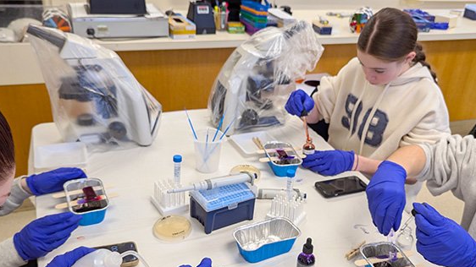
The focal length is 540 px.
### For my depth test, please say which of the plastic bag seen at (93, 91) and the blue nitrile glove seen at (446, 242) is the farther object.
The plastic bag

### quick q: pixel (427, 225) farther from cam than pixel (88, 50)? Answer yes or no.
No

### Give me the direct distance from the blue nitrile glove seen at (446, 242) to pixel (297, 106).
71 cm

